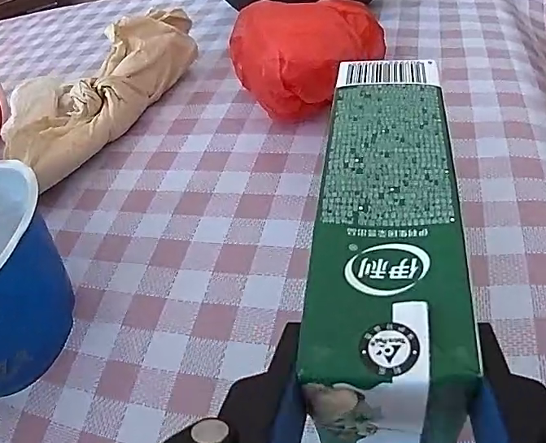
[request] Could you work out the distance between the spot at 142,250 and the spot at 526,426 in inches? Don't use digits.
[reply] six inches
[request] Estimate the true distance between the green milk carton seen at 388,217 and the spot at 256,184. Report lengths in inches. Don't use digits.
[reply] four inches
[request] Tell me the distance from the viewpoint to the green milk carton seen at 388,217. Report lengths in inches. Don't use digits.
[reply] five inches
[request] Check whether the distance from the camera to the spot at 526,426 is below 5 inches.
[reply] yes
[request] Is the spot at 256,184 nearer the camera than the spot at 542,397 is?
[reply] no
[request] Tell me how far into the scene the spot at 507,99 sits, measured from the camera. Report lengths in inches. Don't use digits.
[reply] nine inches
[request] Which sits in front relative to the camera, the spot at 91,173 or the spot at 250,211?
[reply] the spot at 250,211
[request] Can you tell how far the spot at 142,250 is from the camera in inches? Don't use digits.
[reply] eight inches
